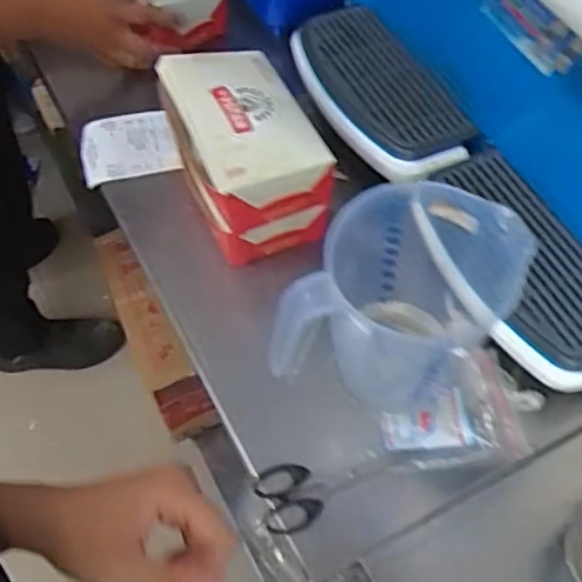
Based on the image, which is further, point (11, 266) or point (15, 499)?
point (11, 266)

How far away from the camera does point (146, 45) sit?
89.9cm

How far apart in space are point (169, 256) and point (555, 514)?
468mm

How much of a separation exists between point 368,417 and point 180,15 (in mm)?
532

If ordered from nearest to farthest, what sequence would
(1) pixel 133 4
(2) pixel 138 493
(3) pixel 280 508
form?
(2) pixel 138 493, (3) pixel 280 508, (1) pixel 133 4

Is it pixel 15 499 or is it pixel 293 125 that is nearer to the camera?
pixel 15 499

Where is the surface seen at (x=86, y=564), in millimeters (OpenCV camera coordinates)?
(-104, 139, 385)

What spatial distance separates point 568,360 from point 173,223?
0.441 m

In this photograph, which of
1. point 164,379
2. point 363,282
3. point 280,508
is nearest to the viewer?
point 280,508

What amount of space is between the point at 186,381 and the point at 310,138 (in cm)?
67.2

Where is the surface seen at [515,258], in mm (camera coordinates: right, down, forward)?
(187, -27, 614)

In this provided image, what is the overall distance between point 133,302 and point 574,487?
0.917m

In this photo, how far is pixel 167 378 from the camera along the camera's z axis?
4.259 feet

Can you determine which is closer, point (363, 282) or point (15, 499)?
point (15, 499)

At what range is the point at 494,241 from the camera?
2.027 feet

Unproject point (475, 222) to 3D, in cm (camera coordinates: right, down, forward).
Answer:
(15.6, -5.7, 62.1)

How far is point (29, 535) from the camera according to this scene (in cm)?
40.7

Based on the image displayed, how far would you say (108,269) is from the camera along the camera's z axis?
1.440 meters

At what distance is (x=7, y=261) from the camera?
1670 mm

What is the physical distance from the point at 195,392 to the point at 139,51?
59.6 centimetres

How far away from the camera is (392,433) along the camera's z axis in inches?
27.11

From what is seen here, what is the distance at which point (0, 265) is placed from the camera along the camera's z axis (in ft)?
5.411

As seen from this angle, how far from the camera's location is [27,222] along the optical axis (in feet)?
5.800
